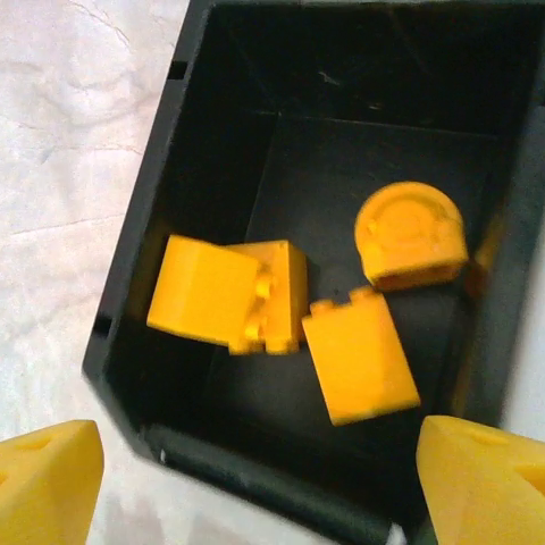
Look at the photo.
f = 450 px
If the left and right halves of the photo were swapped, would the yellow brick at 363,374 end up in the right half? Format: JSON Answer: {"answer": "no"}
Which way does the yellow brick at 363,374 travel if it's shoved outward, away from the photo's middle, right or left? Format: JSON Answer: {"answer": "right"}
